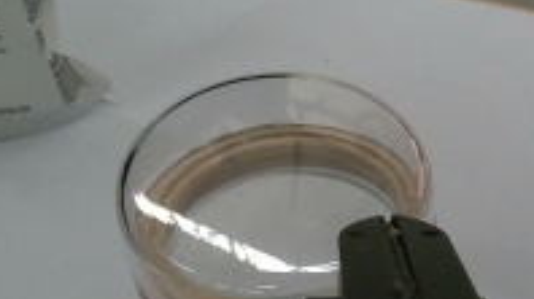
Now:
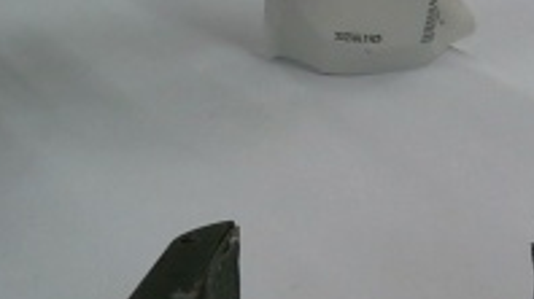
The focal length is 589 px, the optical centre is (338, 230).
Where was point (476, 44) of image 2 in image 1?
[122, 94]
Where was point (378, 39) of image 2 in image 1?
[28, 108]
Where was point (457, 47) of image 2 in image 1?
[107, 98]
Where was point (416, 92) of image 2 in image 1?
[69, 141]
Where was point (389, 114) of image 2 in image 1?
[44, 161]
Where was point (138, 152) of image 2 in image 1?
out of view
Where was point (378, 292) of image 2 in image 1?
[7, 285]
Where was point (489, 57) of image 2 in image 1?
[131, 103]
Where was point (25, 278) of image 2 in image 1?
out of view
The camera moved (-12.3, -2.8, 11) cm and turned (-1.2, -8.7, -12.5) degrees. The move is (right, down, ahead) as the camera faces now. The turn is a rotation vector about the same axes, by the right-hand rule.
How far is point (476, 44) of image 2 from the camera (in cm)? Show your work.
Same point in image 1: (122, 94)
Lens distortion: small
Corrected for the turn = (122, 94) rotated by (1.2, 8.7, 12.5) degrees = (251, 54)
Disparity in x = 251 - 476 = -225 px
Pixels from centre = 251 - 338 = -87 px
Depth = (focal length * move right - pixels from centre * move ahead) / disparity = (589 * (-12.3) - (-87) * 11) / (-225) = (-7244.7 - (-957)) / (-225) = -6287.7 / (-225) = 27.9 cm
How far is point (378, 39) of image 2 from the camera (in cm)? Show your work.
Same point in image 1: (28, 108)
Lens distortion: small
Corrected for the turn = (28, 108) rotated by (1.2, 8.7, 12.5) degrees = (165, 52)
Disparity in x = 165 - 378 = -213 px
Pixels from centre = 165 - 338 = -173 px
Depth = (focal length * move right - pixels from centre * move ahead) / disparity = (589 * (-12.3) - (-173) * 11) / (-213) = (-7244.7 - (-1903)) / (-213) = -5341.7 / (-213) = 25.1 cm
